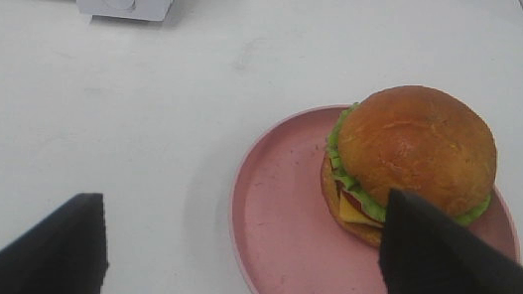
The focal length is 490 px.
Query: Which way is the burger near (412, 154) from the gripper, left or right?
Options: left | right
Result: right
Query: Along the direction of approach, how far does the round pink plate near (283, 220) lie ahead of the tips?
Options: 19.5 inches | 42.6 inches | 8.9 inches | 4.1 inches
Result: 8.9 inches
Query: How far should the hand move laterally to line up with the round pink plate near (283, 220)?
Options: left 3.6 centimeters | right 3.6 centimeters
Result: right 3.6 centimeters
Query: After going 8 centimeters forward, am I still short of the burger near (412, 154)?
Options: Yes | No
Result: Yes
